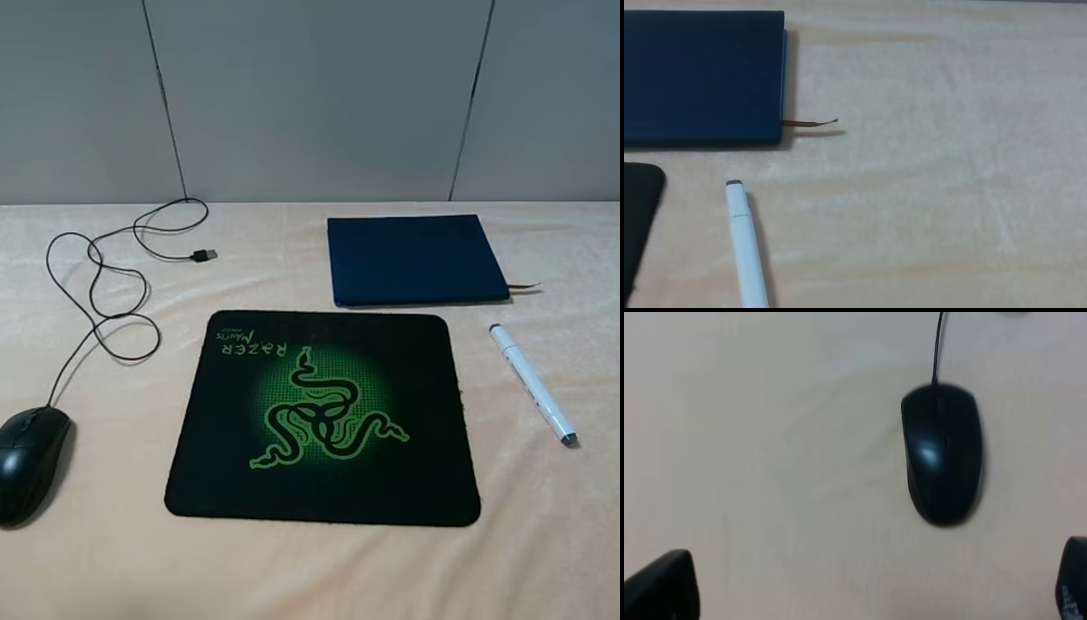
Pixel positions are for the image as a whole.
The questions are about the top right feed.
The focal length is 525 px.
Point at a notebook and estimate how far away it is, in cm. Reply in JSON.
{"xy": [669, 75], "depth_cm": 46.7}
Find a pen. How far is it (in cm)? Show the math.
Pixel: (752, 292)
Endpoints: (738, 279), (764, 275)
Span in the image = √((764 - 738)² + (279 - 275)²) = 26 px
Physical span ≈ 1.7 cm
Distance from the camera = focal length × physical span / span in the image = 525 × 1.7 / 26 = 34.3 cm
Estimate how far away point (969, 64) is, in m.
0.528
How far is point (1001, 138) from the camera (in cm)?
46.4
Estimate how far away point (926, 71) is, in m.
0.516
